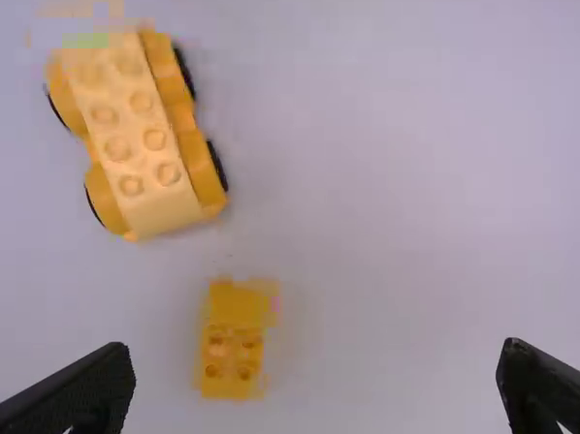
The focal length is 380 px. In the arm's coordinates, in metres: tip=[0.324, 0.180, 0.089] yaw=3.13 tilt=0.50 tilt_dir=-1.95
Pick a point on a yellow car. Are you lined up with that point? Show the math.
Yellow car: pixel (121, 92)
Going straight down, the gripper lands at: (274, 287)
Gap right in the picture ≈ -0.068 m
Gap up in the picture ≈ 0.092 m
Picture right, in the arm's axes = (cos(yaw), sin(yaw)) = (cos(3.13), sin(3.13)) = (-1.000, 0.012)
Picture up, in the arm's axes = (-sin(yaw), cos(yaw)) = (-0.012, -1.000)
Move = gap right * picture right + gap up * picture up = -0.068 * (-1.000, 0.012) + 0.092 * (-0.012, -1.000) = (0.067, -0.093) m
Goal = tip + move = (0.324, 0.180) + (0.067, -0.093) = (0.391, 0.087) m
Distance to move = sqrt(0.067^2 + (-0.093)^2) = 0.115 m
Lined up (within 0.02 m)? 0.115 >= 0.02, so no
